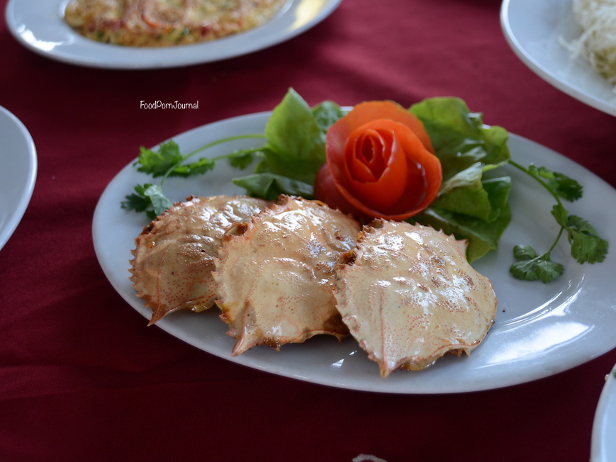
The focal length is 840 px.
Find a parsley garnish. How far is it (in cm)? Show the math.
Location: (169, 168)
Edges: (121, 202), (260, 134)
Apparent size = sqrt((260 - 121)^2 + (202 - 134)^2) = 155 px
Physical size ≈ 8.9 cm
Distance from the camera = focal length * physical size / apparent size = 840 * 8.9 / 155 = 48.2 cm
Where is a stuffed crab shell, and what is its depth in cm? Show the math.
Location: (412, 296)
Edges: (346, 256), (483, 336)
Apparent size = sqrt((483 - 346)^2 + (336 - 256)^2) = 159 px
Physical size ≈ 7.2 cm
Distance from the camera = focal length * physical size / apparent size = 840 * 7.2 / 159 = 38.0 cm
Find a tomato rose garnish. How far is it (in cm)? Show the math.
Location: (378, 163)
Edges: (325, 154), (441, 171)
Apparent size = sqrt((441 - 325)^2 + (171 - 154)^2) = 117 px
Physical size ≈ 6.6 cm
Distance from the camera = focal length * physical size / apparent size = 840 * 6.6 / 117 = 47.4 cm
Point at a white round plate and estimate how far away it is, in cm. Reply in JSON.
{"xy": [523, 308], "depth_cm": 41.2}
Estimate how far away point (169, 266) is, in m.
0.403
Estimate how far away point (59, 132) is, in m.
0.582
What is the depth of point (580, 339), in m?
0.381
